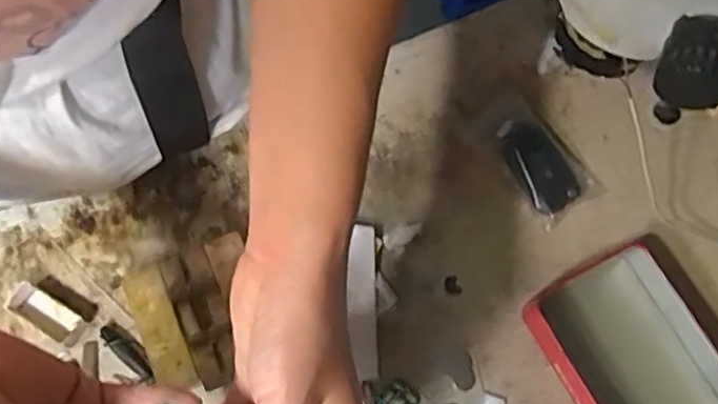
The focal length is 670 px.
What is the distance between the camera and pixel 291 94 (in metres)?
0.277

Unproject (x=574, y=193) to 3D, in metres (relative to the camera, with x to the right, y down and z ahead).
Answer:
(0.145, -0.006, 0.455)

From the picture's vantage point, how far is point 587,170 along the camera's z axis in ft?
1.550

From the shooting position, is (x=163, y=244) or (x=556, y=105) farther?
(x=556, y=105)

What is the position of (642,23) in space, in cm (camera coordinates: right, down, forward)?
(13.0, -8.1, 31.1)

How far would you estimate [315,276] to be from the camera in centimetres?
26.5

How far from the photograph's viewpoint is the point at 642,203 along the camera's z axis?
1.532ft

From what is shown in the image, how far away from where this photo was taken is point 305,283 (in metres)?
0.262

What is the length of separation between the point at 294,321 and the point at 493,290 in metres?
0.222

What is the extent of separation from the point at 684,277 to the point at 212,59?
33.7 centimetres

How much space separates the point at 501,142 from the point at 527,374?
0.156 metres

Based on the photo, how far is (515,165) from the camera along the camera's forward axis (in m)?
0.464

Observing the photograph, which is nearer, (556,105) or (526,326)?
(526,326)

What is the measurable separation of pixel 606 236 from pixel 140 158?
0.309 m

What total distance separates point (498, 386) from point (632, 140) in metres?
0.197

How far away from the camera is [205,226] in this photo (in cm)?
45.5

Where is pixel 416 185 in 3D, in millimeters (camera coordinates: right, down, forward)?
(40, -11, 475)

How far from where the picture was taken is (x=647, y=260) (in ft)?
1.418

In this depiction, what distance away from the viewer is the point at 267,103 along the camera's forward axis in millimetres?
282

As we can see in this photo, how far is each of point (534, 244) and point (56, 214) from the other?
1.063 ft
